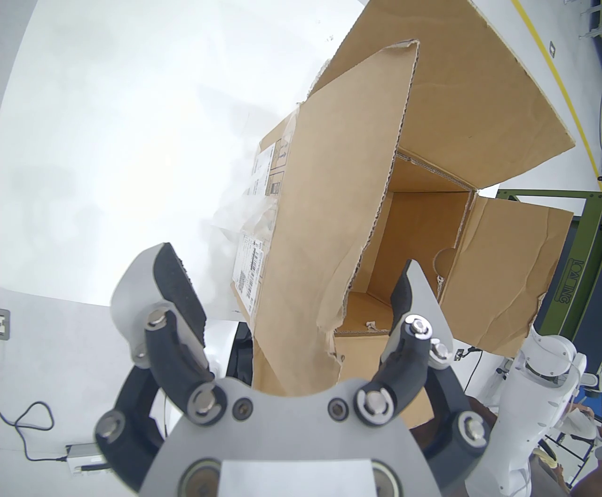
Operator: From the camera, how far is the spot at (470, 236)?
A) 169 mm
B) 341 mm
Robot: B
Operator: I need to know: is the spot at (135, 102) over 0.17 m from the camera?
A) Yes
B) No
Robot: A
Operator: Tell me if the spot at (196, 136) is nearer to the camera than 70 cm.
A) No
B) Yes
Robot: B
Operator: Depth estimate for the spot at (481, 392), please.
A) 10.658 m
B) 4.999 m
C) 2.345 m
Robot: C
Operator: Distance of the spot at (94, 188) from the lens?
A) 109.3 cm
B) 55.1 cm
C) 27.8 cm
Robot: C
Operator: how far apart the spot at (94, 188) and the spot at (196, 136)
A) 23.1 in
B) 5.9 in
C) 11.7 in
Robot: B
